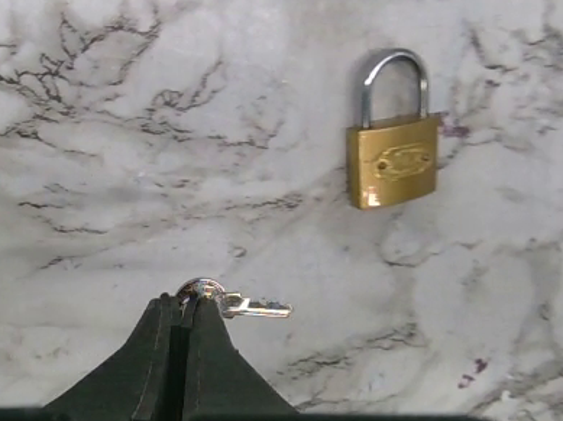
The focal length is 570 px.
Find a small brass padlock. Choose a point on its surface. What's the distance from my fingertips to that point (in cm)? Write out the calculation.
Where the fingertips would meet: pixel (186, 313), depth ≈ 14.9 cm
Small brass padlock: pixel (391, 155), depth ≈ 21.3 cm
Ahead = object depth - fingertip depth = 21.3 - 14.9 = 6.4 cm
Right of the fingertips ≈ 7.4 cm
Down from the fingertips ≈ -5.1 cm
Total distance = sqrt(ahead^2 + right^2 + down^2) = sqrt(6.4^2 + 7.4^2 + (-5.1)^2) = 11.0 cm
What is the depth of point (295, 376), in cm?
24.7
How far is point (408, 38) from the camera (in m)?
0.214
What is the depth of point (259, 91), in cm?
19.8
